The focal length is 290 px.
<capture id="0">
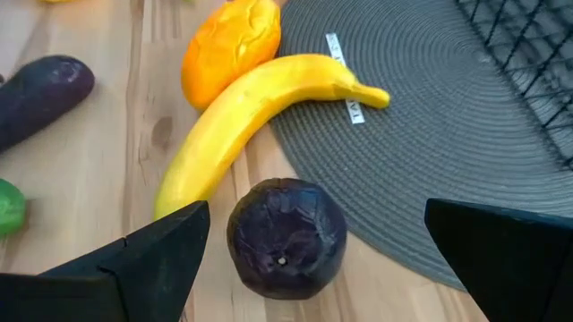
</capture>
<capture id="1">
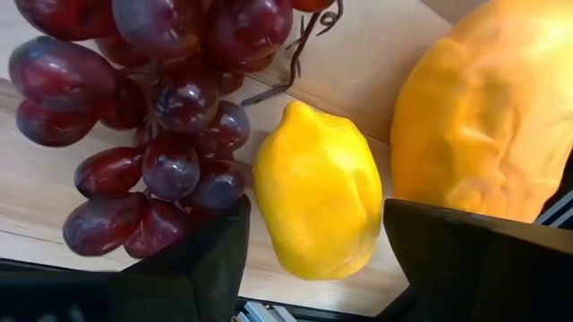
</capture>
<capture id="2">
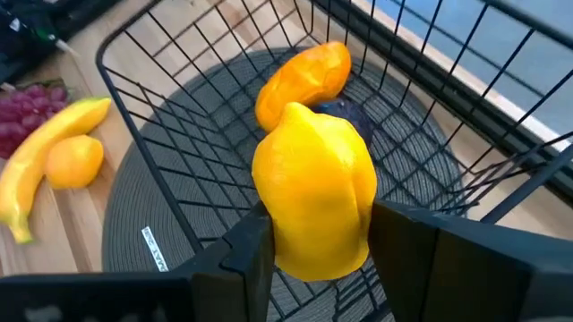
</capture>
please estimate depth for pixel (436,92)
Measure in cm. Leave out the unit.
27.8
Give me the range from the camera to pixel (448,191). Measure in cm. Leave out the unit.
25.0
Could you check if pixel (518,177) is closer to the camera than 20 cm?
no
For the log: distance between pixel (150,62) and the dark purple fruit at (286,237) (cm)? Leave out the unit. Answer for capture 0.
22.4
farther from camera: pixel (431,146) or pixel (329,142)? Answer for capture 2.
pixel (431,146)
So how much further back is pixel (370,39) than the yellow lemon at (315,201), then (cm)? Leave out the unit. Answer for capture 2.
22.3
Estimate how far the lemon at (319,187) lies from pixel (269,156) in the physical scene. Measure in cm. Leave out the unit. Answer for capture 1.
1.8
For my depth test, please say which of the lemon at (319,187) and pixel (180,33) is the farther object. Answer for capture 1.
lemon at (319,187)
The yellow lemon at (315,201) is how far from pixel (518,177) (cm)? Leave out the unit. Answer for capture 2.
24.1
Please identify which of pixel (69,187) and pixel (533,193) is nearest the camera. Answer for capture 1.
pixel (533,193)
